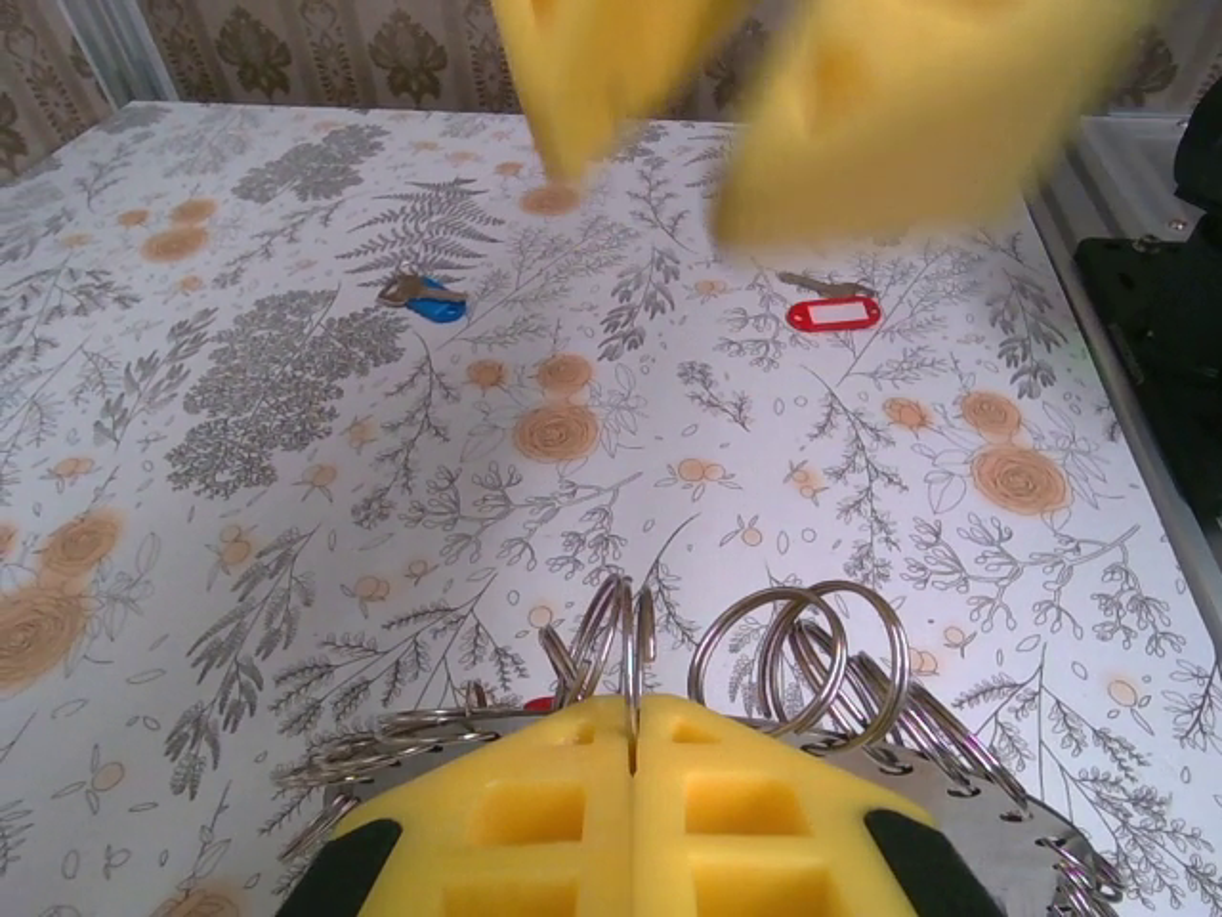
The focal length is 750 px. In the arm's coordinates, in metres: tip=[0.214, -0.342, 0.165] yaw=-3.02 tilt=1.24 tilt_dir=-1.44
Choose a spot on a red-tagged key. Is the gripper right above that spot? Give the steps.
Red-tagged key: at (850, 314)
Going straight down, the gripper lands: below the picture
Offset right in the picture ≈ 0.116 m
Offset up in the picture ≈ 0.292 m
Picture right, in the arm's axes = (cos(yaw), sin(yaw)) = (cos(-3.02), sin(-3.02)) = (-0.993, -0.121)
Picture up, in the arm's axes = (-sin(yaw), cos(yaw)) = (0.121, -0.993)
Move = offset right × picture right + offset up × picture up = 0.116 × (-0.993, -0.121) + 0.292 × (0.121, -0.993) = (-0.080, -0.304) m
Goal = tip + move = (0.214, -0.342) + (-0.080, -0.304) = (0.134, -0.646) m
Distance to move = √((-0.080)² + (-0.304)²) = 0.314 m
Lined up (within 0.02 m)? 0.314 ≥ 0.02, so no
